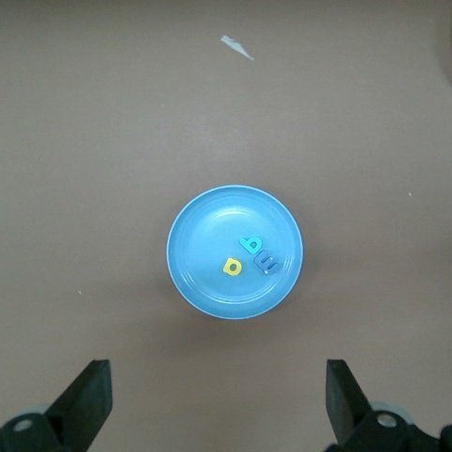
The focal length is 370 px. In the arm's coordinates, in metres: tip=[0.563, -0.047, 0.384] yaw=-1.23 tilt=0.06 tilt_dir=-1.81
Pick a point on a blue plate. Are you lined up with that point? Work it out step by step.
Blue plate: pixel (234, 244)
Spot straight below the gripper: (223, 240)
Offset right in the image ≈ 0.018 m
Offset up in the image ≈ -0.006 m
Image right, in the arm's axes = (cos(yaw), sin(yaw)) = (cos(-1.23), sin(-1.23)) = (0.334, -0.942)
Image up, in the arm's axes = (-sin(yaw), cos(yaw)) = (0.942, 0.334)
Move = offset right × image right + offset up × image up = 0.018 × (0.334, -0.942) + (-0.006) × (0.942, 0.334) = (0.000, -0.019) m
New position = tip + move = (0.563, -0.047) + (0.000, -0.019) = (0.563, -0.066) m
Length of the move = √(0.000² + (-0.019)²) = 0.019 m
Lined up (within 0.02 m)? 0.019 < 0.02, so yes
